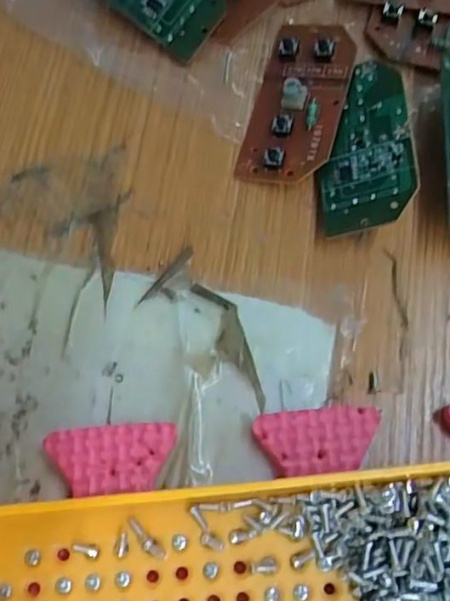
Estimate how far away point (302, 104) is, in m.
0.185
